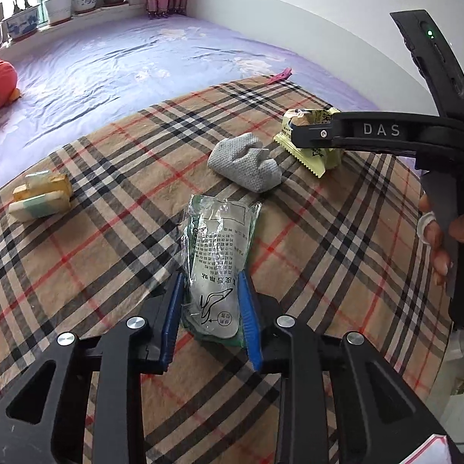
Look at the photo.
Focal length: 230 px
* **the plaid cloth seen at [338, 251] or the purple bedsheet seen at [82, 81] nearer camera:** The plaid cloth.
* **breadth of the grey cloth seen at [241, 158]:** 53 mm.
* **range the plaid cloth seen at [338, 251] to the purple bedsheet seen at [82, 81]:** 969 mm.
